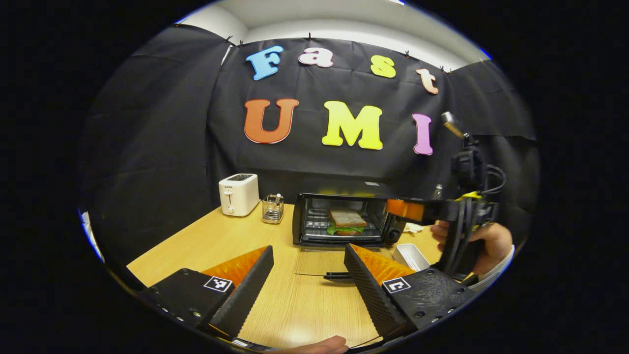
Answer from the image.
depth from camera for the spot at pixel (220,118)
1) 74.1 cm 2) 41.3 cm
1)
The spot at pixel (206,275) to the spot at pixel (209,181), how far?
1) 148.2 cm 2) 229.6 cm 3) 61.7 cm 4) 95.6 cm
4)
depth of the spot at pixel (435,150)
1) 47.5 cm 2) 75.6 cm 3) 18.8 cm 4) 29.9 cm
2)
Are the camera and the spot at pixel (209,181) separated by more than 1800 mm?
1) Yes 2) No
2)
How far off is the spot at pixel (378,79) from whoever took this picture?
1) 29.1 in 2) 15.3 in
1)
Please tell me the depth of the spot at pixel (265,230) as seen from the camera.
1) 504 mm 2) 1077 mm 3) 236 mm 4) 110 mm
1)
